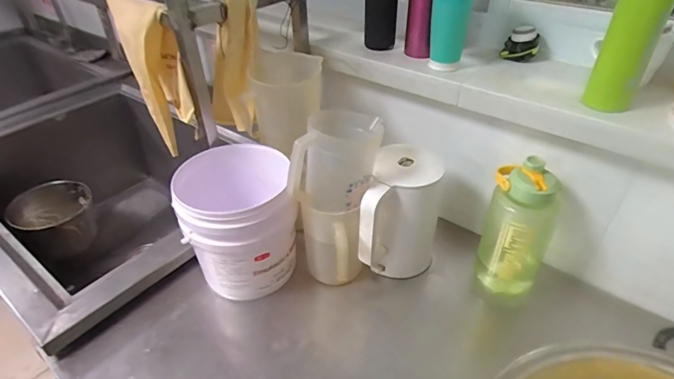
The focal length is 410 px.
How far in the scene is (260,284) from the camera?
787 mm

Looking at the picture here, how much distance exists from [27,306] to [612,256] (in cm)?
107.1

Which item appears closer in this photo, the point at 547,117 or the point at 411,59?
the point at 547,117

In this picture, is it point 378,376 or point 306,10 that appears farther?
point 306,10

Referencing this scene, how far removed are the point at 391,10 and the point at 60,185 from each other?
1.137m

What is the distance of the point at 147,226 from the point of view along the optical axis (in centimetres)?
146.5

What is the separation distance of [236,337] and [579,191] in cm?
67.6

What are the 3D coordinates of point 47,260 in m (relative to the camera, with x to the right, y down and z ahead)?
(-0.848, 0.207, 1.212)

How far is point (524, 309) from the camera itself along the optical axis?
0.822 metres

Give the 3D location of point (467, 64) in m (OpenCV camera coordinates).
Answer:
(0.255, -0.244, 0.812)

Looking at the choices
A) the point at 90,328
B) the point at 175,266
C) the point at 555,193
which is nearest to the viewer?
the point at 555,193

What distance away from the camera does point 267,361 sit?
703mm

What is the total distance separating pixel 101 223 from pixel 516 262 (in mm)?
1337

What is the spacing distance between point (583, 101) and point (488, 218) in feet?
0.807

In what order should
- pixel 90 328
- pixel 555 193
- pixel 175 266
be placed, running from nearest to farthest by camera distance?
pixel 555 193, pixel 90 328, pixel 175 266

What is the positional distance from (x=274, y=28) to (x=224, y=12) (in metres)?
0.143

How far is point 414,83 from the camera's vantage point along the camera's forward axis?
816mm

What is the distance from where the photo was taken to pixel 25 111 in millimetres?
1324

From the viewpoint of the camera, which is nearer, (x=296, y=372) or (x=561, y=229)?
(x=296, y=372)

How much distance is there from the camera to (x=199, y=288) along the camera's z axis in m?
0.823

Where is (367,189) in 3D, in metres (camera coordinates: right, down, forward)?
(0.052, -0.001, 0.716)

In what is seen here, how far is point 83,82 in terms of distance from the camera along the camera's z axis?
4.858 ft

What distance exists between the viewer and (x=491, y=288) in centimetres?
83.0
